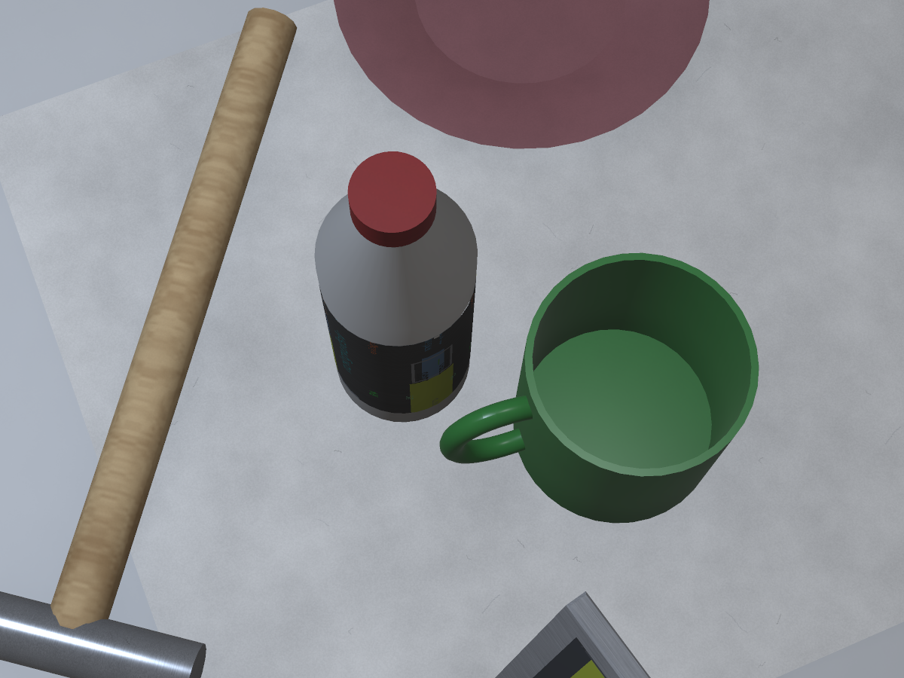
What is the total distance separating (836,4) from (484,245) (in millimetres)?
219

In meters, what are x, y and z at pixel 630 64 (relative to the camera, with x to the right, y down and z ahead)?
(0.086, -0.132, 0.709)

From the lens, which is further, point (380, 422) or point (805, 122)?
point (805, 122)

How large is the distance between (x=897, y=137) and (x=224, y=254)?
1.069 ft

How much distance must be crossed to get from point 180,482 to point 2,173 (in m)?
0.176

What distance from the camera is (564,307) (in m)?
0.617

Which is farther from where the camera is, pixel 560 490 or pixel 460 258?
pixel 560 490

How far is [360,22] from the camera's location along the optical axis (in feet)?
2.336

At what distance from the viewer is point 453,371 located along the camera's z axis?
2.042ft

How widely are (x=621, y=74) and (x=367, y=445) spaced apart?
0.711 feet

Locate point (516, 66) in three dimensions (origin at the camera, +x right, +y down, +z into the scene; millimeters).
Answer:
(31, -132, 716)

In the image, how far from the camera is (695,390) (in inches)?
26.18

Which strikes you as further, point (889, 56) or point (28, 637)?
point (889, 56)

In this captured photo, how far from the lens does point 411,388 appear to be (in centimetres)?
61.3

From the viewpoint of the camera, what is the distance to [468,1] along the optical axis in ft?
2.384

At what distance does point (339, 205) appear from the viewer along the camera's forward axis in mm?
546

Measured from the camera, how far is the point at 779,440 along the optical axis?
662 millimetres
